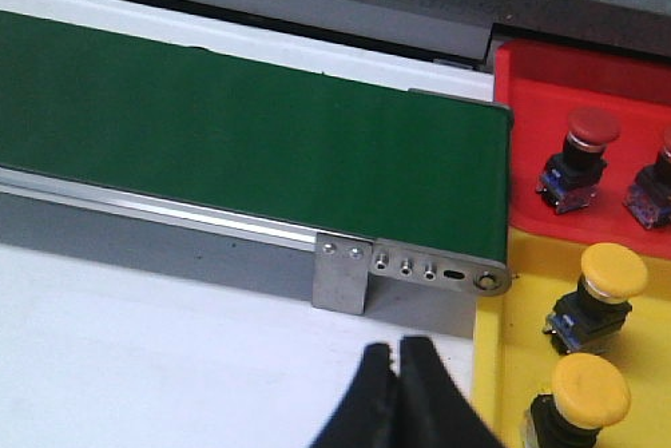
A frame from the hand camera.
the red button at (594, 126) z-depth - 45.9 centimeters
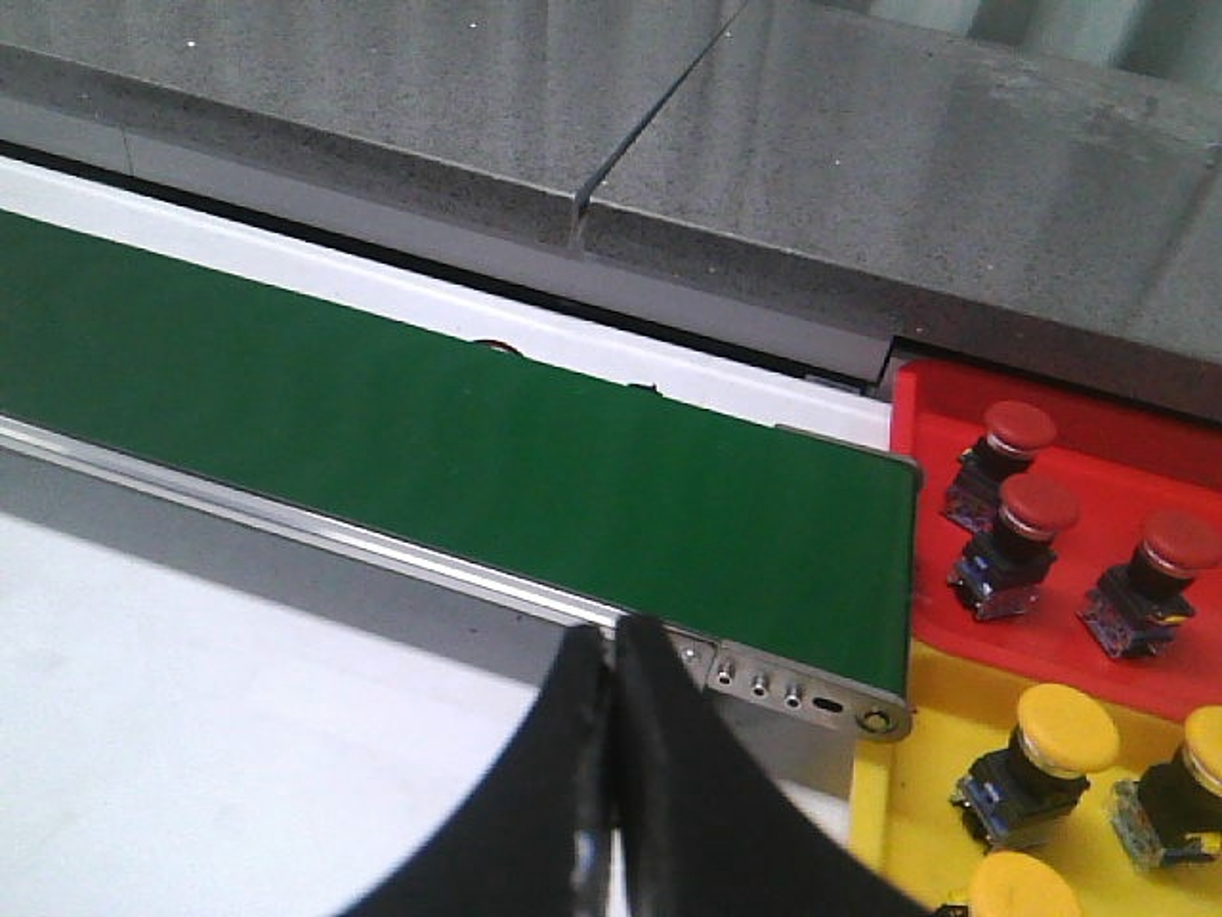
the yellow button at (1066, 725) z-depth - 36.1 centimeters
